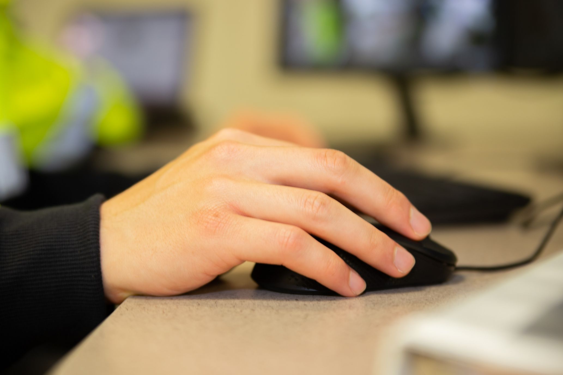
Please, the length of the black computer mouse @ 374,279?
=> Lengthwise, the black computer mouse @ 374,279 comes in at around 4.6 inches.
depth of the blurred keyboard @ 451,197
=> The camera is separated from the blurred keyboard @ 451,197 by 22.7 inches.
